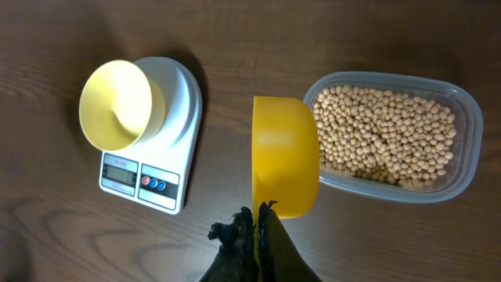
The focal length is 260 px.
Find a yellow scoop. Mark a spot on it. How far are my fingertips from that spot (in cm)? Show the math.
Where the fingertips would meet: at (247, 232), depth ≈ 9.5 cm
Yellow scoop: at (286, 153), depth ≈ 10.8 cm
Forward = object depth - fingertip depth = 10.8 - 9.5 = 1.3 cm
Right of the fingertips ≈ 1.6 cm
Down from the fingertips ≈ -2.9 cm
Straight-line distance = √(forward² + right² + down²) = √(1.3² + 1.6² + (-2.9)²) = 3.6 cm
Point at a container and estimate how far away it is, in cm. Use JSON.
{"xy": [430, 89], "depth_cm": 24.1}
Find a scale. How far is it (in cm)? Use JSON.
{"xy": [145, 169], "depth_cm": 37.7}
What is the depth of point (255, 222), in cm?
9.0
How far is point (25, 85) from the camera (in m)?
0.49
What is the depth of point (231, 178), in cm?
36.0
